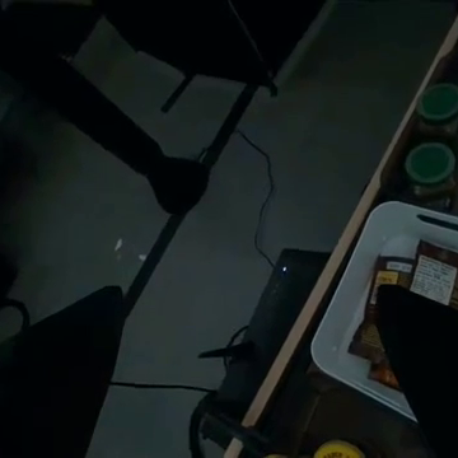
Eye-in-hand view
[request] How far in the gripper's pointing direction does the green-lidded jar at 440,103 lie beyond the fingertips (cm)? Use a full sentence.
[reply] The axial distance from the jaws to the green-lidded jar at 440,103 is 34.8 centimeters.
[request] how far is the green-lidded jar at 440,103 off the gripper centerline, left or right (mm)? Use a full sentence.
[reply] I need to move sideways to line up with the green-lidded jar at 440,103, and the move is 218 millimeters right.
